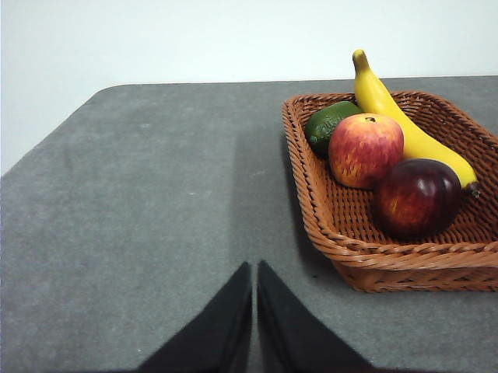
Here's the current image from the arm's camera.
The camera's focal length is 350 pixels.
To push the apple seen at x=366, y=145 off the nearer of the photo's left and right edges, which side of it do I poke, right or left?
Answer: left
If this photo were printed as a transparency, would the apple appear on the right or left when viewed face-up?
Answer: right
